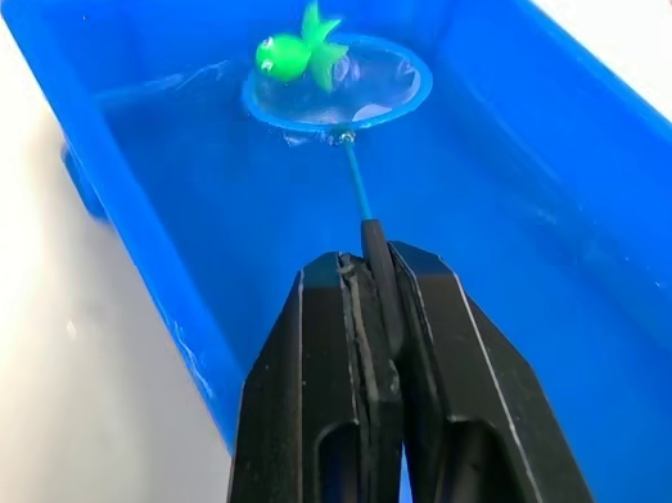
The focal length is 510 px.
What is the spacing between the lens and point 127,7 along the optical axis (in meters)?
0.188

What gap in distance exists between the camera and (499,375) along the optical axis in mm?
61

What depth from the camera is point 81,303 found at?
18.8 cm

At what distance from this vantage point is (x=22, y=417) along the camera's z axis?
166 mm

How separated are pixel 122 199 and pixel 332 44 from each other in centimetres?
11.4

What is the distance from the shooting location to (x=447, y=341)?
63 mm

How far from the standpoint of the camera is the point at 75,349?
0.179 metres

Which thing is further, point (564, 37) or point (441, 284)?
point (564, 37)

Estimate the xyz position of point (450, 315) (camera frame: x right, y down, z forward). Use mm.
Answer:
(15, 8, 67)

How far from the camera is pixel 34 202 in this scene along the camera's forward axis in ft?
0.676

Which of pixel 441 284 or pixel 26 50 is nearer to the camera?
pixel 441 284

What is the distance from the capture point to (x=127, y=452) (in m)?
0.165

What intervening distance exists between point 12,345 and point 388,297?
163mm

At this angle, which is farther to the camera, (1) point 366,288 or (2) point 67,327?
(2) point 67,327

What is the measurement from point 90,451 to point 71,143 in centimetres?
9.9

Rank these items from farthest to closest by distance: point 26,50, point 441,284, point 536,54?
point 536,54 → point 26,50 → point 441,284

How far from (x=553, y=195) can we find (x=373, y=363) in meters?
0.198

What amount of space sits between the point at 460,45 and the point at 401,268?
0.674 feet

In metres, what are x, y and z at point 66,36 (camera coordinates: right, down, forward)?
(-0.101, -0.081, 0.185)

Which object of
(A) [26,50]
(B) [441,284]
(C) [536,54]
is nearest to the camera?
(B) [441,284]

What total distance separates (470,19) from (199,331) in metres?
0.201

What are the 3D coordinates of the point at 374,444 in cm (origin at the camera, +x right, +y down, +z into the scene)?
(0.5, 2.3, 6.1)

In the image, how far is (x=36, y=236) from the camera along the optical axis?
199mm
